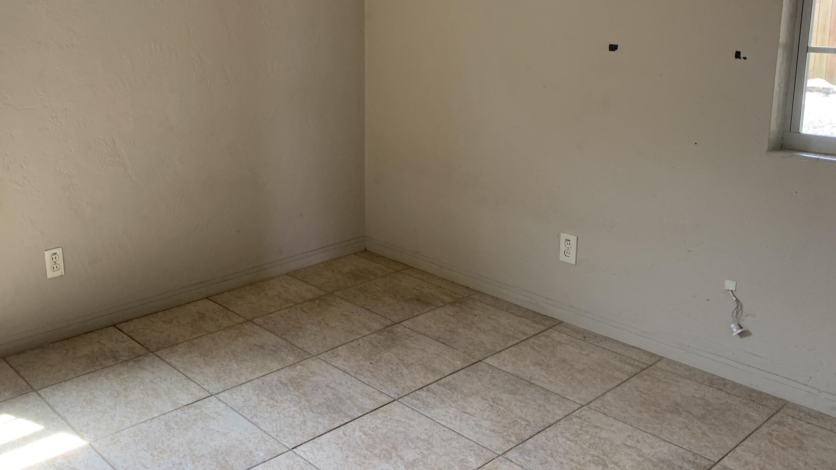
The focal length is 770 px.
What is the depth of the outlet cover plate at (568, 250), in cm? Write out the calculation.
Edges: (569, 234), (567, 263)
Actual size: about 12.5 cm
Apparent size = sqrt((569 - 567)^2 + (263 - 234)^2) = 29 px
Depth = focal length * actual size / apparent size = 770 * 12.5 / 29 = 331.9 cm
